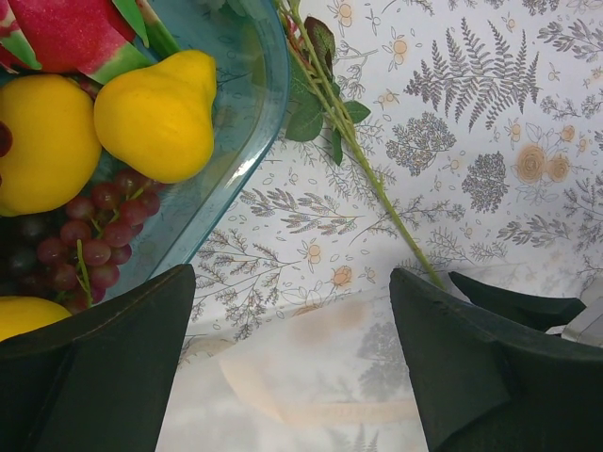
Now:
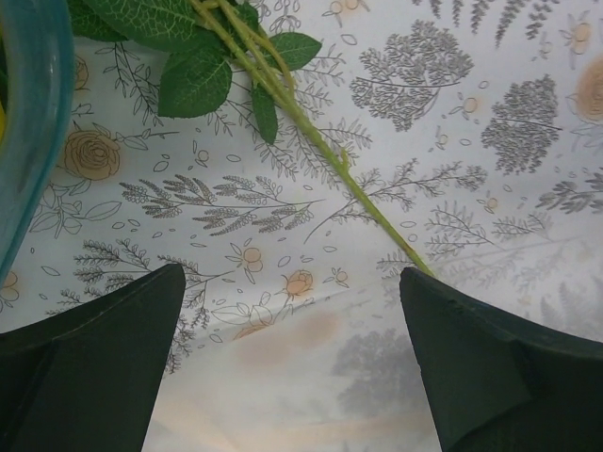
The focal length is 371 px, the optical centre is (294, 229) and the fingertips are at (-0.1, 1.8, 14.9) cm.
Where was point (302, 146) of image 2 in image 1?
[355, 178]
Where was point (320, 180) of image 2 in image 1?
[363, 202]
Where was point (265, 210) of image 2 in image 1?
[327, 219]
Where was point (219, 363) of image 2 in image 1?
[279, 336]
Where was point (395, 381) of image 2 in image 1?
[402, 368]
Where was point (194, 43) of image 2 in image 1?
[308, 100]
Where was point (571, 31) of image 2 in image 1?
[510, 128]
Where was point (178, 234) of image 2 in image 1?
[269, 229]
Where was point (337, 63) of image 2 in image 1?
[379, 130]
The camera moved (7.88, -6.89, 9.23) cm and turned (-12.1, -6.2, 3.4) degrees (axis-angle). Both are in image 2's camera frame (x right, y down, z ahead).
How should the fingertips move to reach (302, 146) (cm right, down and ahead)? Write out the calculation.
Same point in image 1: (355, 178)
Lens distortion: small
Corrected for the turn = (355, 178) rotated by (12.1, 6.2, -3.4) degrees = (396, 87)
Parallax in x = 396 - 302 = 94 px
Pixels from centre = 396 - 294 = 102 px
Depth = (focal length × move right - pixels from centre × move ahead) / parallax = (371 × 7.88 - 102 × 9.23) / 94 = (2923.48 - 941.46) / 94 = 1982.02 / 94 = 21.1 cm
Right of the camera = (x - centre x) × depth / focal length = (302 - 294) × 21.1 / 371 = 0.5 cm
Down from the camera = (y - centre y) × depth / focal length = (146 - 229) × 21.1 / 371 = -4.7 cm
From the fingertips = (right, down, depth) - fingertips = (0.5, -4.7, 21.1) - (-0.1, 1.8, 14.9) = (0.6, -6.5, 6.2) cm
Between the fingers? no
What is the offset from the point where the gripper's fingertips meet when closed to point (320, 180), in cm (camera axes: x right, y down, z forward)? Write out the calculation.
Same point in image 1: (363, 202)
Lens distortion: small
Corrected for the turn = (363, 202) rotated by (12.1, 6.2, -3.4) degrees = (405, 113)
Parallax in x = 405 - 320 = 85 px
Pixels from centre = 405 - 294 = 111 px
Depth = (focal length × move right - pixels from centre × move ahead) / parallax = (371 × 7.88 - 111 × 9.23) / 85 = (2923.48 - 1024.53) / 85 = 1898.95 / 85 = 22.3 cm
Right of the camera = (x - centre x) × depth / focal length = (320 - 294) × 22.3 / 371 = 1.6 cm
Down from the camera = (y - centre y) × depth / focal length = (180 - 229) × 22.3 / 371 = -2.9 cm
From the fingertips = (right, down, depth) - fingertips = (1.6, -2.9, 22.3) - (-0.1, 1.8, 14.9) = (1.7, -4.7, 7.4) cm
Between the fingers? no
